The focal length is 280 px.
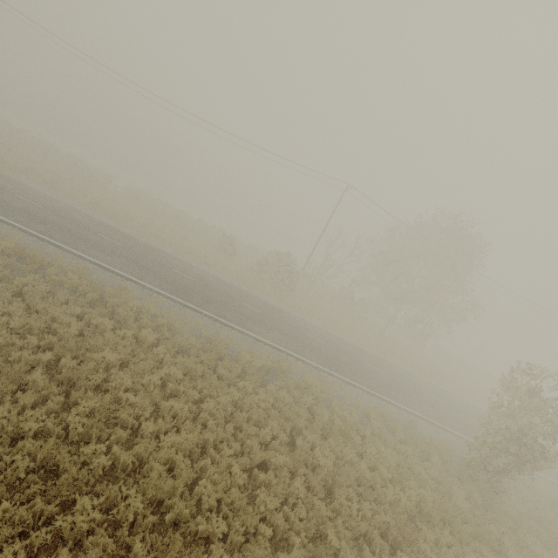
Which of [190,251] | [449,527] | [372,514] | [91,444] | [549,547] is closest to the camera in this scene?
[91,444]

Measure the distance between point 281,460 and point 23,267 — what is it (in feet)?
39.6

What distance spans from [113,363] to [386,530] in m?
9.57

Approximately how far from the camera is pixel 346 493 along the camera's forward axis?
840 centimetres

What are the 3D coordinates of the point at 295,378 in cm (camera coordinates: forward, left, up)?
(1326, -77, -474)

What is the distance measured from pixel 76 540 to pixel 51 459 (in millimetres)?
1585

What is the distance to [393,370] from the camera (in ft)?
70.3

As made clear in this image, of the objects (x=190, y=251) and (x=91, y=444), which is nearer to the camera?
(x=91, y=444)

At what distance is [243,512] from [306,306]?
19356 mm

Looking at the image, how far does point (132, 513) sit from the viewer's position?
17.2ft

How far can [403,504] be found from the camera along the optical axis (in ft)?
29.6

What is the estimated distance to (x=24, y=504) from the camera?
5.08 meters

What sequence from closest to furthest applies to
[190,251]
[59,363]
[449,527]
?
[59,363]
[449,527]
[190,251]

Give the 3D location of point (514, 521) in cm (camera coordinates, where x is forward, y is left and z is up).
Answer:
(1148, -970, -999)

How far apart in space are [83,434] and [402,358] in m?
26.0

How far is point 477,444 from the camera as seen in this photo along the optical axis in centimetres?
1330

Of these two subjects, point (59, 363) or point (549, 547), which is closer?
point (59, 363)

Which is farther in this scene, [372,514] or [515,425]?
[515,425]

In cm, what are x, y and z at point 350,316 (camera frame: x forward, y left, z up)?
(3219, -820, -438)

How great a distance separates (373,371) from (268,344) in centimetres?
834

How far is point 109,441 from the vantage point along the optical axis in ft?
20.8
